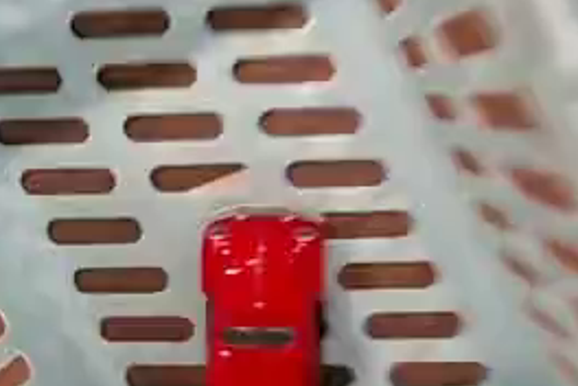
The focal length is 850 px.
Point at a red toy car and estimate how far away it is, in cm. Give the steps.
Pixel: (263, 255)
Endpoints: (209, 354), (318, 354)
Size in pixels = 318 - 209 = 109 px
True size ≈ 4.0 cm
Distance from the camera = focal length · true size / size in pixels = 850 · 4.0 / 109 = 31.2 cm
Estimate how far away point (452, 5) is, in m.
0.194
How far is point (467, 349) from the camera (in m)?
0.326
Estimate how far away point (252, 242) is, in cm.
30.7
